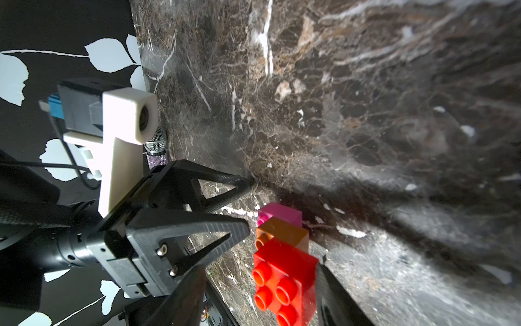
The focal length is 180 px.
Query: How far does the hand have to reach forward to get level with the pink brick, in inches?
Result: 2.2 inches.
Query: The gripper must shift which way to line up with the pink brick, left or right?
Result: Right.
